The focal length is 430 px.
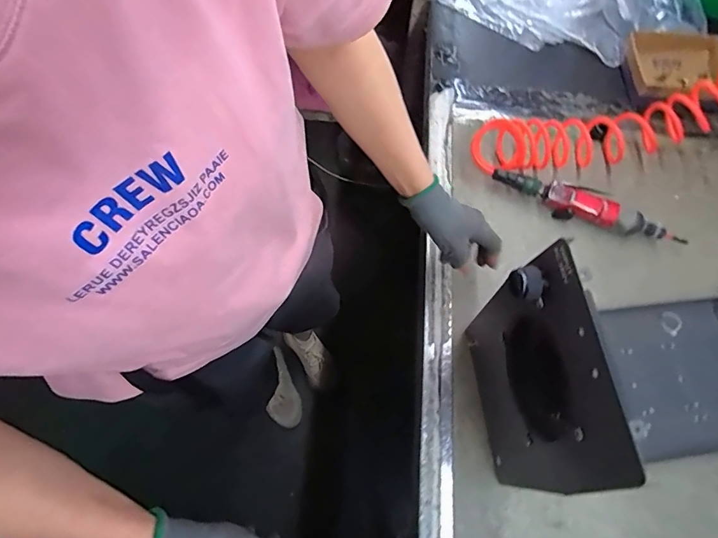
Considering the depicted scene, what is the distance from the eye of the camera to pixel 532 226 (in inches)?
26.06

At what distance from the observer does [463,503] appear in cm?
50.7

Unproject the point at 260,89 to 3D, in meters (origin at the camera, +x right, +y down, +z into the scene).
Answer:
(-0.057, -0.105, 0.258)

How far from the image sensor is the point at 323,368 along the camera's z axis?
4.281 ft

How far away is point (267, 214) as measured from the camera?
318mm

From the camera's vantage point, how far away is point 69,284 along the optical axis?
0.733 ft

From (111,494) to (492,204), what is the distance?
591 millimetres

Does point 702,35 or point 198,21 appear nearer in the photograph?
point 198,21

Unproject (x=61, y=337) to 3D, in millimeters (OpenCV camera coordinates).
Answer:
(-166, 38, 249)

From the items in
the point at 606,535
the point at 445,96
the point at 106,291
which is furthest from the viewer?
the point at 445,96

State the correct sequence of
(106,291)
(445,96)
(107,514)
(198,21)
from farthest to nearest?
(445,96), (107,514), (106,291), (198,21)

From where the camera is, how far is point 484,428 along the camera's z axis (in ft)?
1.78

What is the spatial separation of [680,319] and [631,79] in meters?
0.44

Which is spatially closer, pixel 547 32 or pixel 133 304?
pixel 133 304

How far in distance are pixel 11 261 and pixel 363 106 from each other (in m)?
0.33

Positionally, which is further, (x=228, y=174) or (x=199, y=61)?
(x=228, y=174)

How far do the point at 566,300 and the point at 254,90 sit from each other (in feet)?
0.85

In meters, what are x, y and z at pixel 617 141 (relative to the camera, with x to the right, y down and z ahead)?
(0.415, -0.204, 0.679)

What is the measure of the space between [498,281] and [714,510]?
37.6 centimetres

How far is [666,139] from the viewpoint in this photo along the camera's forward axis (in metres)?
0.71

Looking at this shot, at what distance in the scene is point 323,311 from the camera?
925 mm

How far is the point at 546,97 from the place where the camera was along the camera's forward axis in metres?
0.75

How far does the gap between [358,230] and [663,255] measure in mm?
894
